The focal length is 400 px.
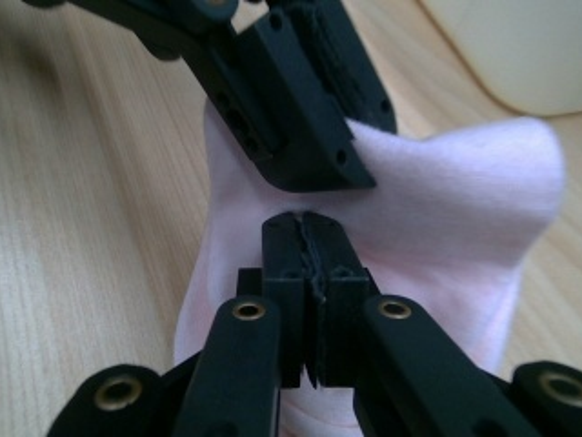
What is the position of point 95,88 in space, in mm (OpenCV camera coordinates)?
(-76, -51, 149)

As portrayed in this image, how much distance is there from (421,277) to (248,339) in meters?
0.05

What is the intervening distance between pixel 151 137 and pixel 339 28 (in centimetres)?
8.9

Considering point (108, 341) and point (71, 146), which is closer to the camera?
point (108, 341)

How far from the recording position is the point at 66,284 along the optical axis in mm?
111

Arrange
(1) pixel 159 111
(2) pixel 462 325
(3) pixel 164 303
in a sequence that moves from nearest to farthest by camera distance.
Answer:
1. (2) pixel 462 325
2. (3) pixel 164 303
3. (1) pixel 159 111

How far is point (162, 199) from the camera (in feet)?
0.43

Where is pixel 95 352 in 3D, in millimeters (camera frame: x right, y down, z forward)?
(-53, 36, 104)

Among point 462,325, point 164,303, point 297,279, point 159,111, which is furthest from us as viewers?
point 159,111

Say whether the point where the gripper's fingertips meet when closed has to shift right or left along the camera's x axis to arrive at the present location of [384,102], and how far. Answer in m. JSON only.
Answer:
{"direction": "right", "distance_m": 0.019}

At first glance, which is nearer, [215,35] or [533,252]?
[215,35]

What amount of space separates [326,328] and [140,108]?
0.12m

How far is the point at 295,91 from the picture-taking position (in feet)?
0.23

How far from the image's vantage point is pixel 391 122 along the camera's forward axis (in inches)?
3.48

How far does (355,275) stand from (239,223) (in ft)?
0.13

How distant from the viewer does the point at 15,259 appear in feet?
0.36

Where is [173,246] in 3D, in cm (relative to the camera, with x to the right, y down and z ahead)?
(-3.7, 0.9, 12.3)

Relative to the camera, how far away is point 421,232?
9.0 cm

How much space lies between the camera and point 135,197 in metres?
0.13

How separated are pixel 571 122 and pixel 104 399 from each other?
0.735 feet

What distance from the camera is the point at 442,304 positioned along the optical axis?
0.09 m

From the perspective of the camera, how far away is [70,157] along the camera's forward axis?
0.13m

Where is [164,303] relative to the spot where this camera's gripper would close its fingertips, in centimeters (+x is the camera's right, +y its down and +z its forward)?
(-3.8, 1.8, 0.1)

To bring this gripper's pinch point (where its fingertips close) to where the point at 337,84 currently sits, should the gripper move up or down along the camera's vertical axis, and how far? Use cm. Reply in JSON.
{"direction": "up", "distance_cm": 3.3}

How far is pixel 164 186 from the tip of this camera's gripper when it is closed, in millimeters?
52

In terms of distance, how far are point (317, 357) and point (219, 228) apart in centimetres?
4.3
